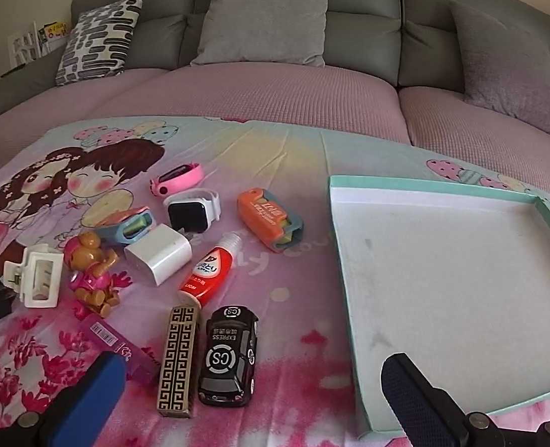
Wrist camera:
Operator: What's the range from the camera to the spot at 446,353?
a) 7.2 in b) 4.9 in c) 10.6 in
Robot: a
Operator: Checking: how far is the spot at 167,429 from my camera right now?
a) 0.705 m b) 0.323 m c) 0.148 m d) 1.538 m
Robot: c
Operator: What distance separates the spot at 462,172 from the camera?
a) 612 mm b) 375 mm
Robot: b
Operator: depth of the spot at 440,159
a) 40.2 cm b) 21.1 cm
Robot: a
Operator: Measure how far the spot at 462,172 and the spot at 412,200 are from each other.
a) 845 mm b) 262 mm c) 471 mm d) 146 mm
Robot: d
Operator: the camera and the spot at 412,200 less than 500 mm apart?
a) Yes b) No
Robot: a
